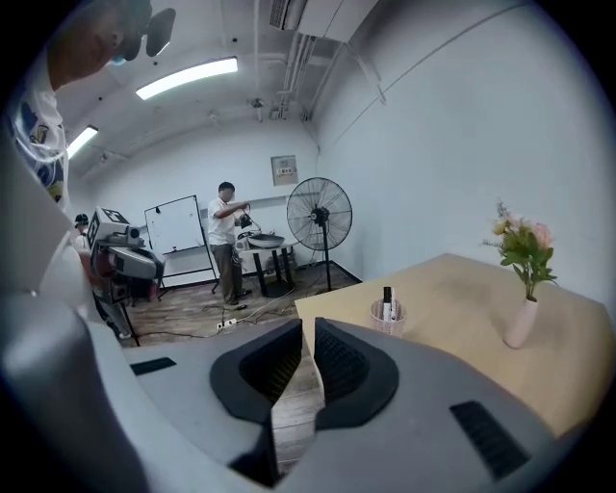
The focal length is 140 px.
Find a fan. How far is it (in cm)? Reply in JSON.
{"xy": [320, 213], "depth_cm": 154.3}
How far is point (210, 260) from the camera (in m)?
2.354
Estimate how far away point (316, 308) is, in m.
0.484
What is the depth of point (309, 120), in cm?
243.7
